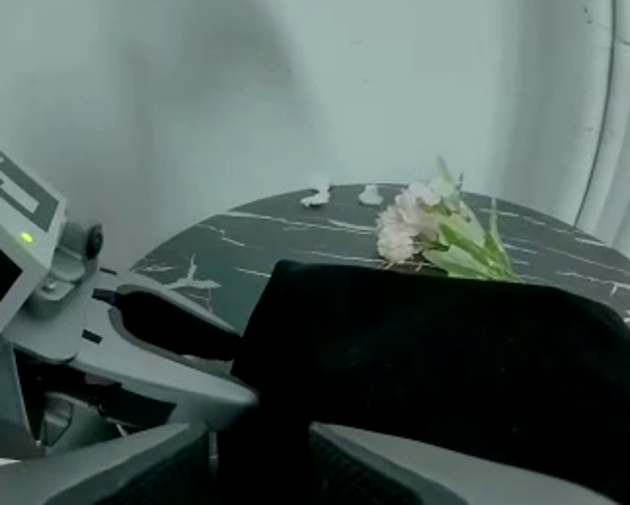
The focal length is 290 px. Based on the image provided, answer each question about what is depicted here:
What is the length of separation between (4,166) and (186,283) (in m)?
0.25

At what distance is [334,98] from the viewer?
569 mm

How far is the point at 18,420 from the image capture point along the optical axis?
0.233ft

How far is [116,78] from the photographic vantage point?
368mm

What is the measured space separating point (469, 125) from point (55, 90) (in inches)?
36.88

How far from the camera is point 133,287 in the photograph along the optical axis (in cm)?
15.8

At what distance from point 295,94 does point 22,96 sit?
0.46 m

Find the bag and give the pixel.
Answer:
(285,435)

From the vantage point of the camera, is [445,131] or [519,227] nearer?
[519,227]

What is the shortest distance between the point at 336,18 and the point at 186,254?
52.0 centimetres

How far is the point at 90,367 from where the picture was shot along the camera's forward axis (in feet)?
0.28

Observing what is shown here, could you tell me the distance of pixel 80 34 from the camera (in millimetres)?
309

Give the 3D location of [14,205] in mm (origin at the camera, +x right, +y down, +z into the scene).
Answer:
(-108, -21, 74)

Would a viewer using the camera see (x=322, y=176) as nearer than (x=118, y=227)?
No

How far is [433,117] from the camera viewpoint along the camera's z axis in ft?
2.33

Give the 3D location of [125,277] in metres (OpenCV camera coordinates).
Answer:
(-0.120, 0.014, 0.164)

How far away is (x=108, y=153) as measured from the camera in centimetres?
40.3
